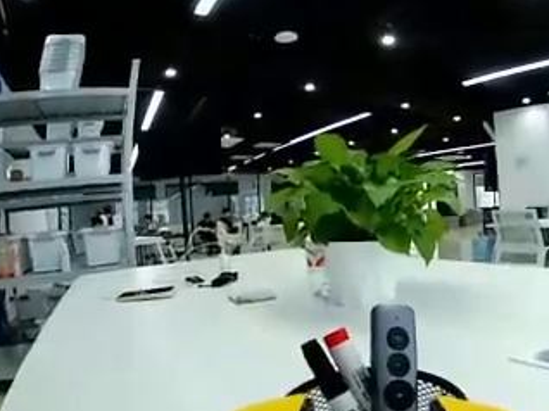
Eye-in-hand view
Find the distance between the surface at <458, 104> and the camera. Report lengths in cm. I'd estimate 471.0 centimetres.
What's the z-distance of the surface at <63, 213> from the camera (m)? Its depth is about 5.281 metres.
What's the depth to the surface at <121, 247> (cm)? Close to 233.1 centimetres.
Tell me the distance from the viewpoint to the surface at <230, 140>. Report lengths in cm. Its depth is about 574.2 centimetres.
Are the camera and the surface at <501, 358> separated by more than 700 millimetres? No
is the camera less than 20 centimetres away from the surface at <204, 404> No
